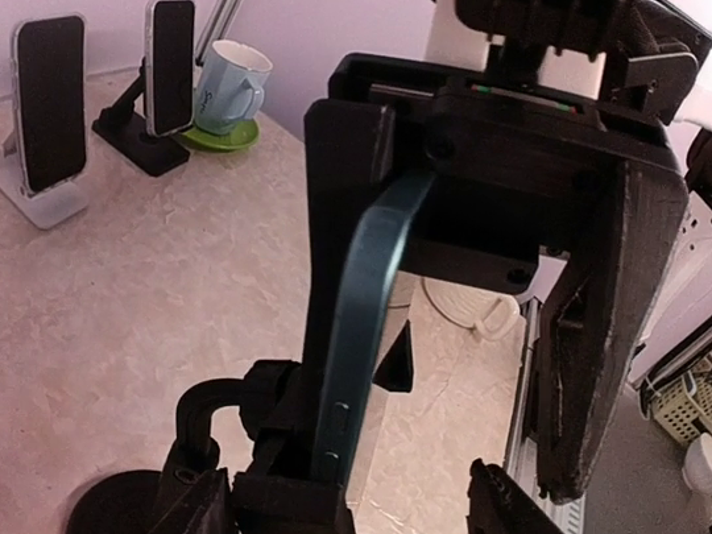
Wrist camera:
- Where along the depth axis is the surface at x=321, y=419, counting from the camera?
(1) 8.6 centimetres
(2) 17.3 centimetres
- 1
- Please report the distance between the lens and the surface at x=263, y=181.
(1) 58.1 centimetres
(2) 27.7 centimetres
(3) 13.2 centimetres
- 1
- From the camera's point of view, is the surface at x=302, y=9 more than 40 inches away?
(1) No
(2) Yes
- 1
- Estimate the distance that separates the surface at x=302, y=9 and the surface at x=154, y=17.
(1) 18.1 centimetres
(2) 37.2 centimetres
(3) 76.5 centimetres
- 2
